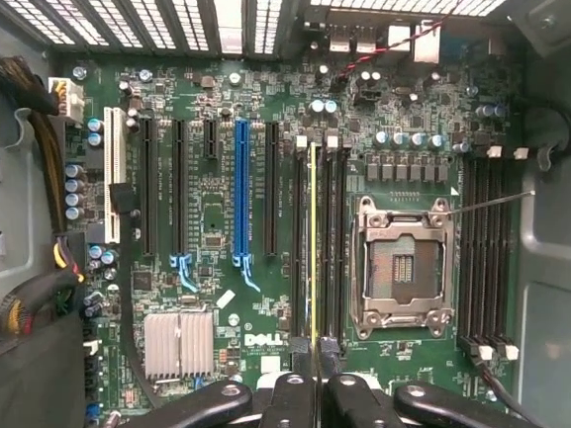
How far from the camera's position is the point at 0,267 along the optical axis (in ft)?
0.659

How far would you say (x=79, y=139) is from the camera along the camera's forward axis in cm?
25.7

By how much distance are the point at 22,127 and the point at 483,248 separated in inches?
11.93

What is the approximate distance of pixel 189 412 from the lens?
89 millimetres

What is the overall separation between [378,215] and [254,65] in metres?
0.134

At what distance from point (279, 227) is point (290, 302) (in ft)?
0.175

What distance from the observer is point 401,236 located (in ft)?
0.906

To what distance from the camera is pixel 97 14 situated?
204mm

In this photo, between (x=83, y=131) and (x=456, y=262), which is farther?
(x=456, y=262)

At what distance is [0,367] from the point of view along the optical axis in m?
0.161

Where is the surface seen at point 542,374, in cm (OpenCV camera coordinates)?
(18.1, 11.3, 26.5)

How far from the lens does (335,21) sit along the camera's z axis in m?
0.248

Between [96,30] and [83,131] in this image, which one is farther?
[83,131]

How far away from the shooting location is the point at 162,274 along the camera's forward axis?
0.868ft

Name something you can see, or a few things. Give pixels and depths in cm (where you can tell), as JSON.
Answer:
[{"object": "motherboard", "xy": [213, 228], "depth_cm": 26.7}, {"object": "empty processor socket", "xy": [403, 268], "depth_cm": 27.8}, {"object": "ram", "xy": [313, 248]}]

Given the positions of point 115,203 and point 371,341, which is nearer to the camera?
point 115,203

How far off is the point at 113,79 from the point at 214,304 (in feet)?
0.540

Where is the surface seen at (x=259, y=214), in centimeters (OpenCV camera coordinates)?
(-1.8, 0.1, 27.0)
